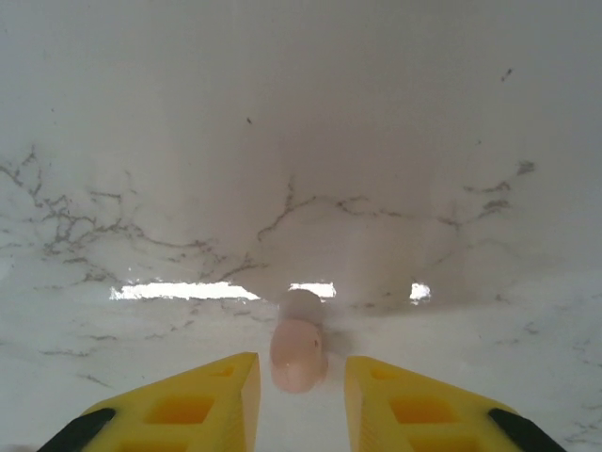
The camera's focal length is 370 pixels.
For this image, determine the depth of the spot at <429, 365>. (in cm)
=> 11.0
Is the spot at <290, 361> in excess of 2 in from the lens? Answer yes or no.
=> yes
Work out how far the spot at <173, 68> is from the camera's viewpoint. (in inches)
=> 3.1
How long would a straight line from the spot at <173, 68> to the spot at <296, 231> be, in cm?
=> 4.6
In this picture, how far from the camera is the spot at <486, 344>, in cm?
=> 10.5
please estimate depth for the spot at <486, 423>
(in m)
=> 0.060
